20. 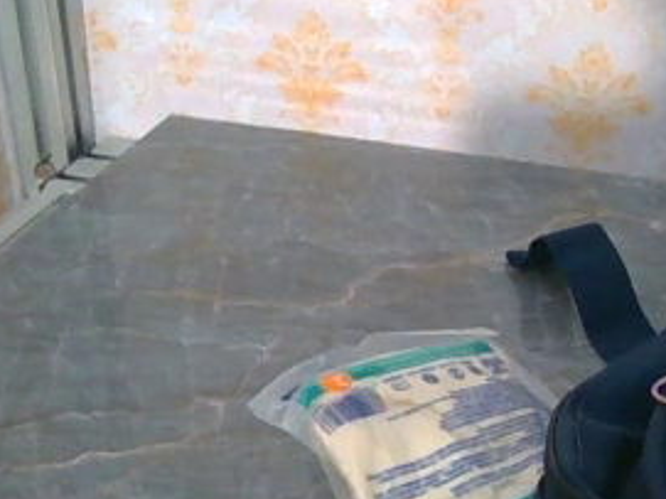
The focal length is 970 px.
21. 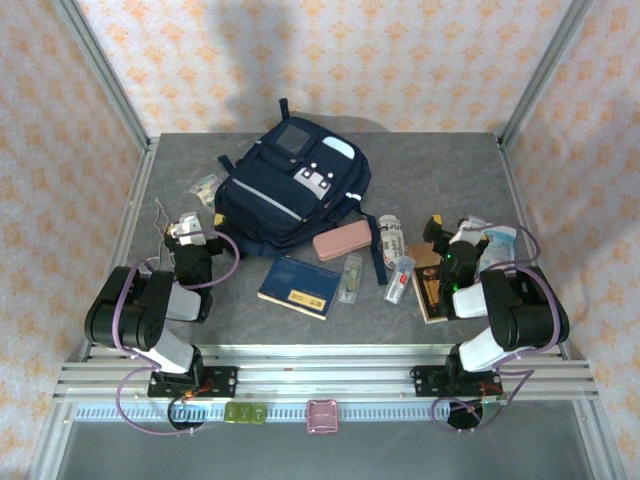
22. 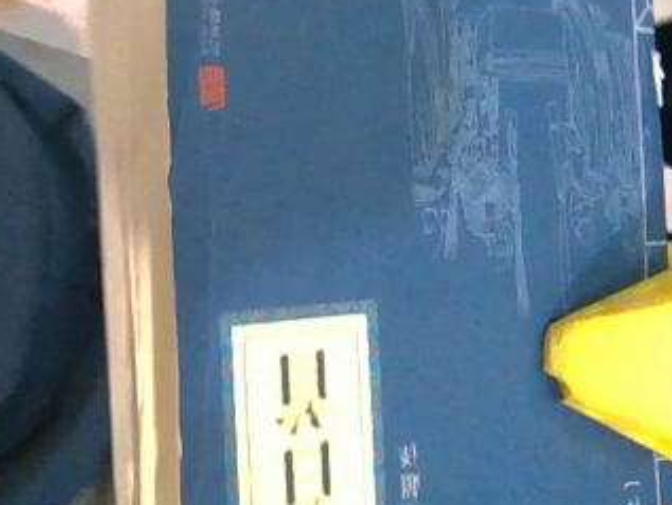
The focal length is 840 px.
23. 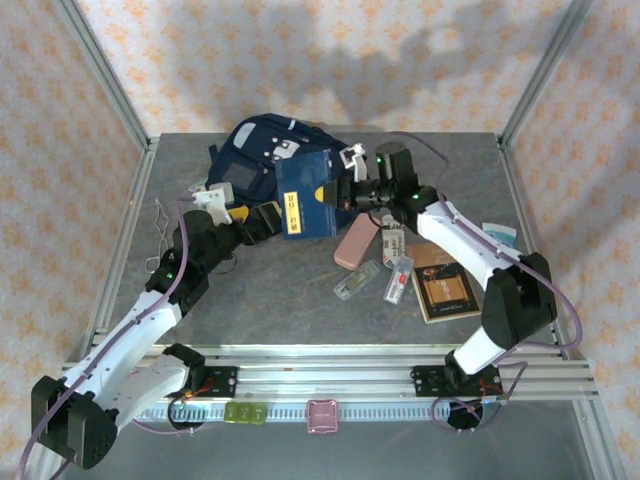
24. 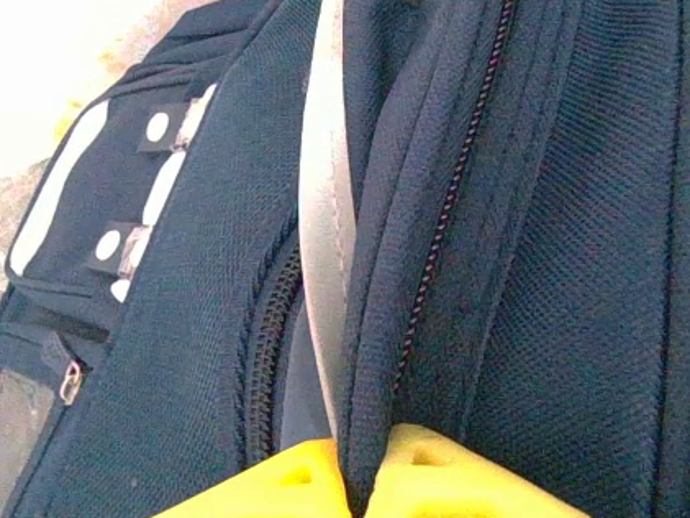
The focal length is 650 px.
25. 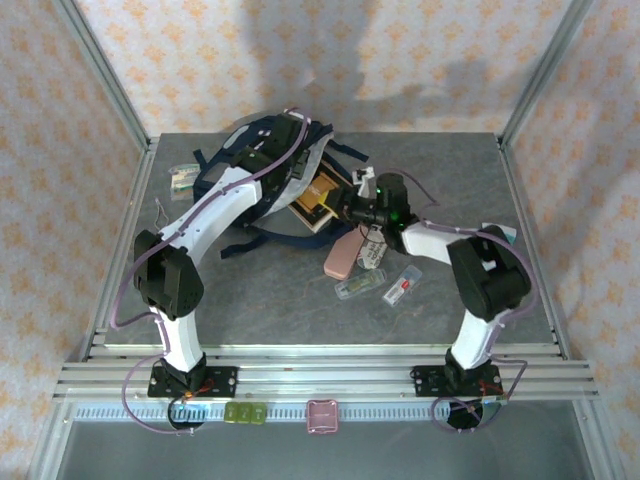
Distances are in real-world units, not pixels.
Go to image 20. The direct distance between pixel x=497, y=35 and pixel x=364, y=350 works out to 21 centimeters.
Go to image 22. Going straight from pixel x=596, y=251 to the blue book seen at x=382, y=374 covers 6 centimeters.
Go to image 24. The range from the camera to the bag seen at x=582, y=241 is 10 centimeters.
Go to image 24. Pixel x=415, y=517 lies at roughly 7 centimeters from the camera.
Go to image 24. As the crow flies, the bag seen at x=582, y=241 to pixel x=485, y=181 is 2 centimeters.
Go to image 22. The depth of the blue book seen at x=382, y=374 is 16 centimeters.
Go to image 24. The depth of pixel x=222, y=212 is 15 centimeters.
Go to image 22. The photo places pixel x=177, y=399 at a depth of 14 centimeters.
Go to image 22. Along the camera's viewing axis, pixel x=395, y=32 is 16 centimeters out.
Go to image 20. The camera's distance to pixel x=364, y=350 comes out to 35 centimeters.
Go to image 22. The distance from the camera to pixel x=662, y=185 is 20 centimeters.
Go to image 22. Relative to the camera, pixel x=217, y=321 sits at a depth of 14 centimeters.
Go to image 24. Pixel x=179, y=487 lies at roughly 13 centimeters from the camera.
